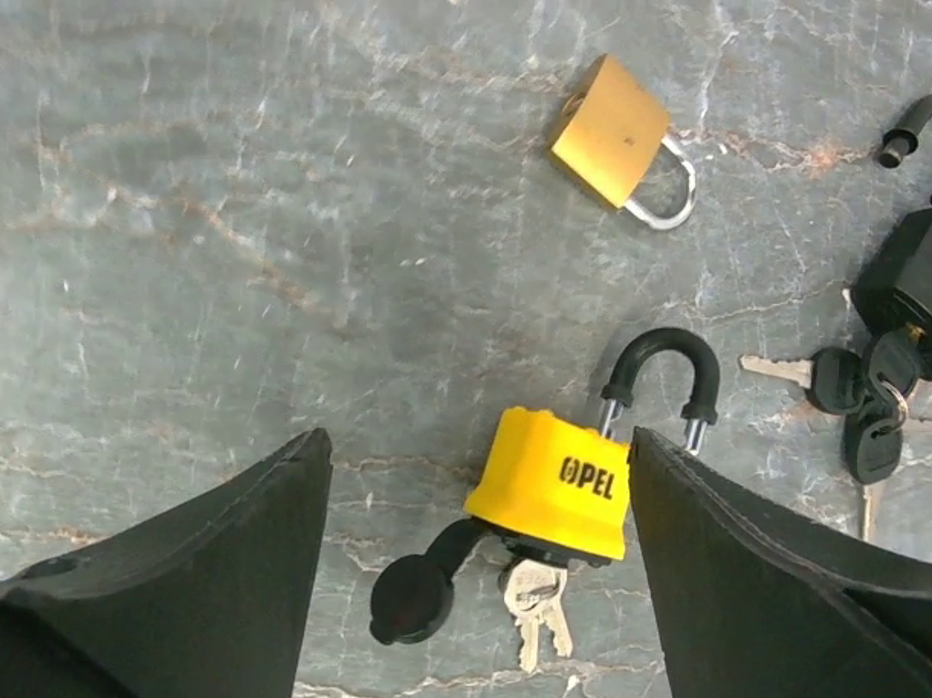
1. Toward which side of the picture must the brass padlock near x=608, y=136 be pushed to come into line with the gripper? Answer in JSON.
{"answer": "left"}
2. To get to the brass padlock near x=608, y=136, must the black padlock near x=928, y=287 move right or left in the picture? Answer in JSON.
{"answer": "left"}
3. in the picture, is the brass padlock near x=608, y=136 down or up relative to the black padlock near x=928, y=287? Answer in JSON.
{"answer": "up"}
4. If the gripper were moved 2 inches forward, would its fingertips pass beyond the brass padlock near x=608, y=136? Answer in JSON.
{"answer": false}
